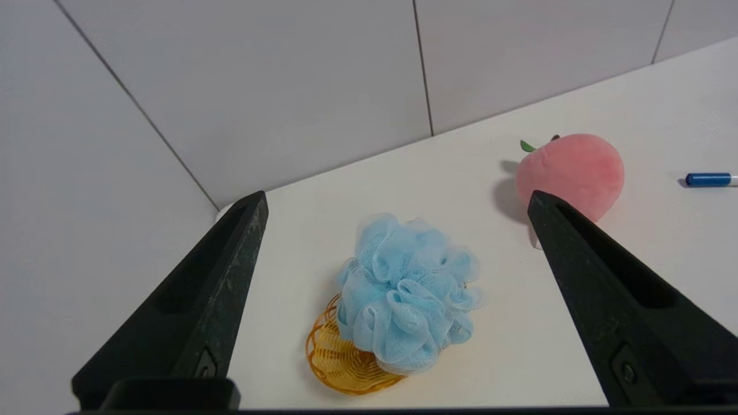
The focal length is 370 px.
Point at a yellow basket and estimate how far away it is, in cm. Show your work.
Pixel: (344, 366)
Edges: (315, 321), (373, 391)
Size in pixels = sqrt((373 - 315)**2 + (391 - 321)**2) = 91 px
Real size ~ 9.2 cm
Distance from the camera = focal length * real size / size in pixels = 370 * 9.2 / 91 = 37.4 cm
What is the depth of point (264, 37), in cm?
47.5
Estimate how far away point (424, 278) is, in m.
0.315
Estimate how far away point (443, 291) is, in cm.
30.8
